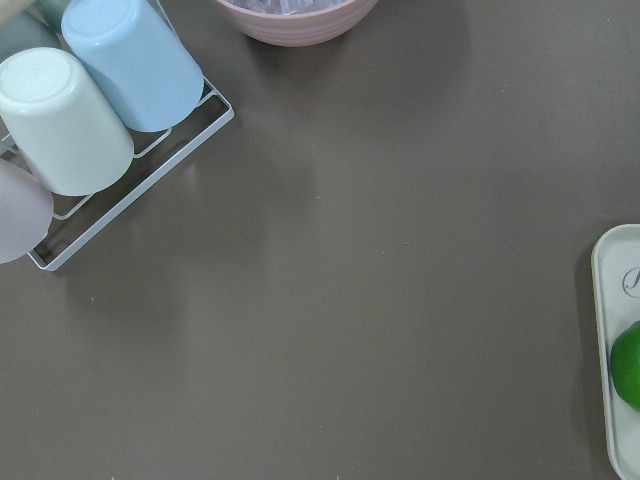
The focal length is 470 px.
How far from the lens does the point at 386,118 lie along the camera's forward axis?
1.458 feet

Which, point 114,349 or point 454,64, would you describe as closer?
point 114,349

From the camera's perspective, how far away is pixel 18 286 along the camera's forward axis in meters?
0.42

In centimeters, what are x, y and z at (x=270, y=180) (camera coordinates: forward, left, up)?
(43.6, 4.7, 5.8)

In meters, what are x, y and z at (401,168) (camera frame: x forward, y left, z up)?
(0.434, -0.075, 0.069)

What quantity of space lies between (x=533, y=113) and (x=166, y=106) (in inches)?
13.01

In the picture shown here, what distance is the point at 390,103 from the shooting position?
1.467ft

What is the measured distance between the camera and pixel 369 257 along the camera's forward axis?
0.42m

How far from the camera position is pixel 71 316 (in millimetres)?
416

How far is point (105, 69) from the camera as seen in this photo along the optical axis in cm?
30.4

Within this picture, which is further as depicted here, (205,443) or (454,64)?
(454,64)

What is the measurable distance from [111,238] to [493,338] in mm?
354

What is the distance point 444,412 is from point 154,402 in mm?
247

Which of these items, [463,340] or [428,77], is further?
[428,77]

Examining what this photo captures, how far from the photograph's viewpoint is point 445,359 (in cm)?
39.8

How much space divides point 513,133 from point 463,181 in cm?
6.8

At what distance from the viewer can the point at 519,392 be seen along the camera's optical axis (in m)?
0.39

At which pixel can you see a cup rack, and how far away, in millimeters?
(146,187), 434 millimeters
